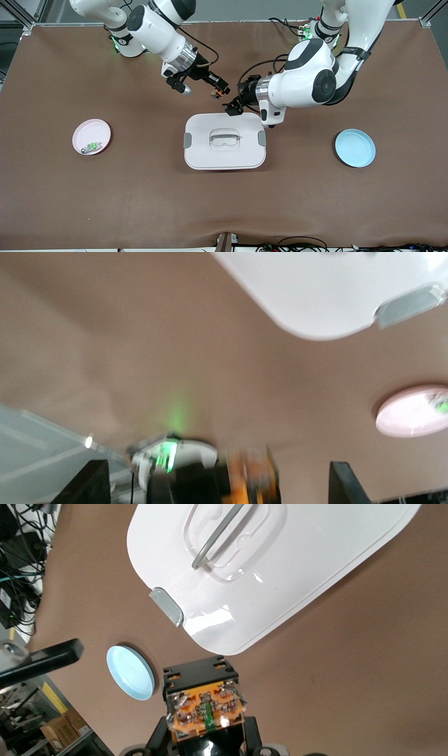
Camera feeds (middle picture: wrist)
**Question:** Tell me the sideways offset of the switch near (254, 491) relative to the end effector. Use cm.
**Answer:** Something like 2.1 cm to the right.

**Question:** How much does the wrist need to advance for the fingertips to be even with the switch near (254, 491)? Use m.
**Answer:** Looks like 0.166 m.

